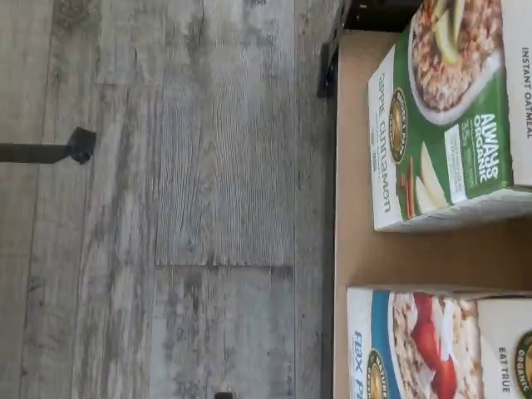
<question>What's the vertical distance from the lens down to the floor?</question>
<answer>48.4 centimeters.</answer>
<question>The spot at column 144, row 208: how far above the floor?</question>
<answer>0.0 centimeters.</answer>
